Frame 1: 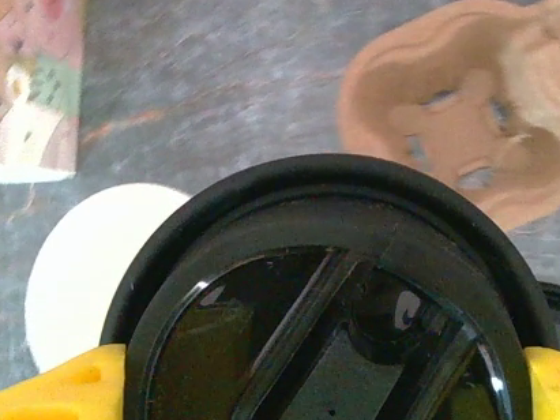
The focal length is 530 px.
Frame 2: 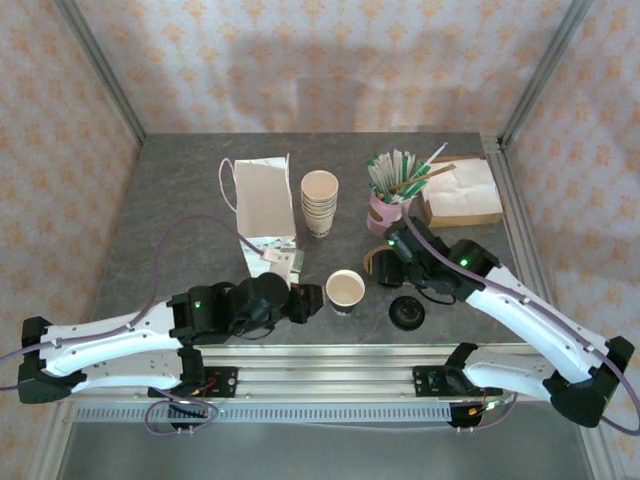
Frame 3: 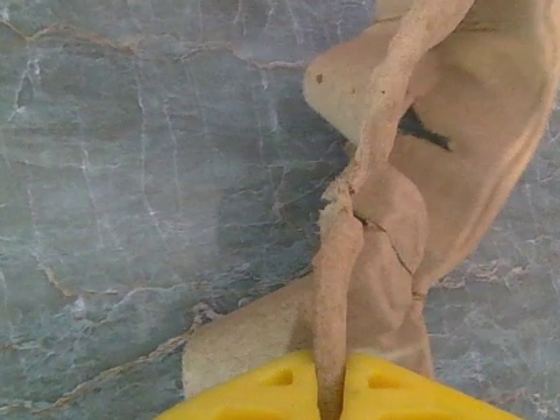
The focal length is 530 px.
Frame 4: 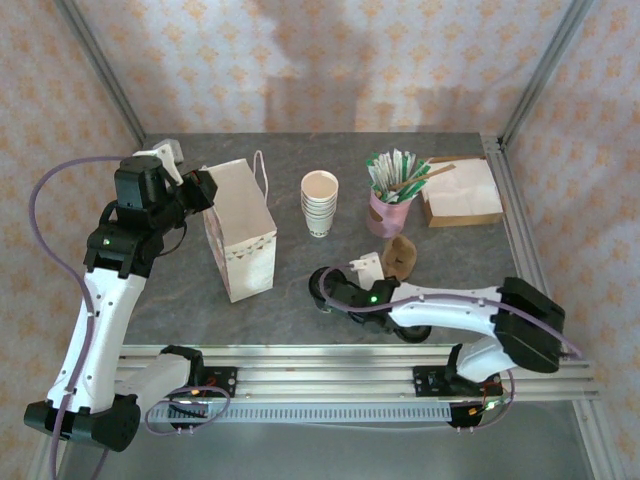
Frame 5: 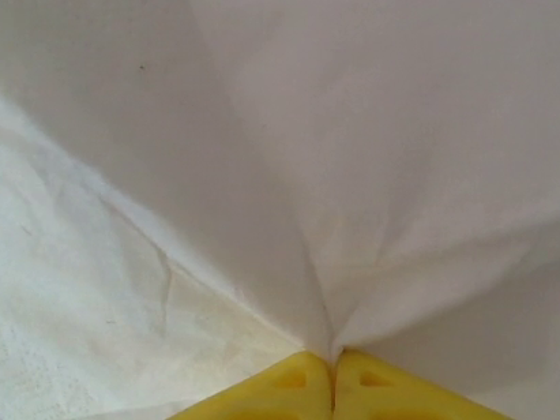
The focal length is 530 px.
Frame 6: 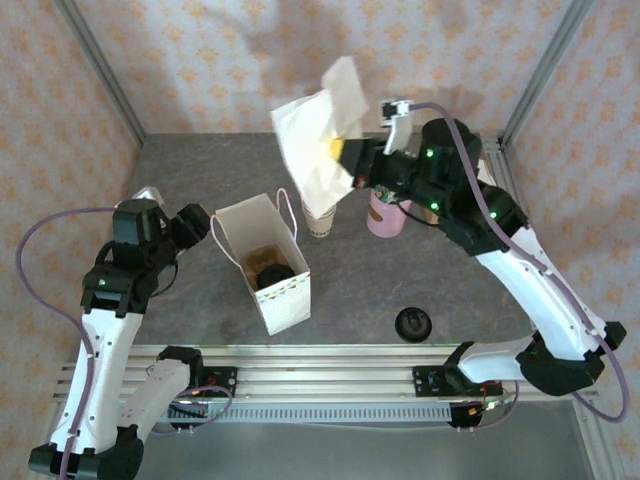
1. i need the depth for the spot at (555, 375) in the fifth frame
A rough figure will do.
5 inches
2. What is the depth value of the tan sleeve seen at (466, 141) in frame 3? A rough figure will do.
6 inches
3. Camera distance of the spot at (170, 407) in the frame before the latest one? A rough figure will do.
5 inches
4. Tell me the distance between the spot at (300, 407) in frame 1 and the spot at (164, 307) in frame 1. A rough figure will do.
1 inch
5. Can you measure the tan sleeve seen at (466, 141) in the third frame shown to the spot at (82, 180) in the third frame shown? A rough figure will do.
5 inches
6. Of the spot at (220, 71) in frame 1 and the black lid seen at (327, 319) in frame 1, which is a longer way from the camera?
The spot at (220, 71) in frame 1
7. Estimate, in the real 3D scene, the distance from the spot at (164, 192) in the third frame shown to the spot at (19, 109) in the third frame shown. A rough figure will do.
2 inches
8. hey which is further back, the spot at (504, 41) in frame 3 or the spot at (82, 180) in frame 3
The spot at (82, 180) in frame 3
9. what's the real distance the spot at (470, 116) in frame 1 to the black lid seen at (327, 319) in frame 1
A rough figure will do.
8 inches
